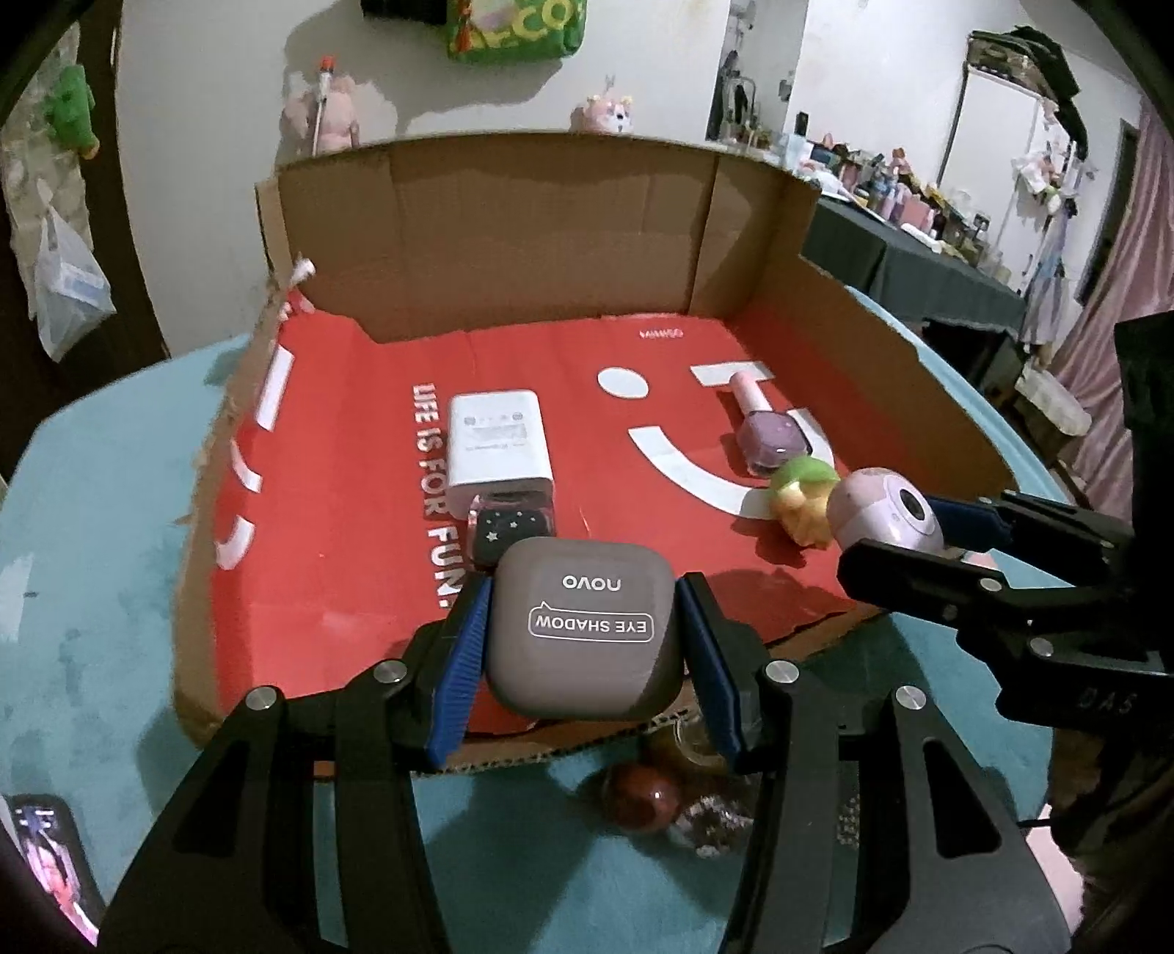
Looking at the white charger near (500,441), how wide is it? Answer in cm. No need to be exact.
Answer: 4
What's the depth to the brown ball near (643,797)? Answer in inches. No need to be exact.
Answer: 4
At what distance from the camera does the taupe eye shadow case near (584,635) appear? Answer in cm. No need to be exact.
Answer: 10
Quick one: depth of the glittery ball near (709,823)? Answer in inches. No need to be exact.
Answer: 4
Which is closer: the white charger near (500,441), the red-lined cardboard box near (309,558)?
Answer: red-lined cardboard box
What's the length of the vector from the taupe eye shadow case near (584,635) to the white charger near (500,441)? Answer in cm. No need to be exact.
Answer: 11
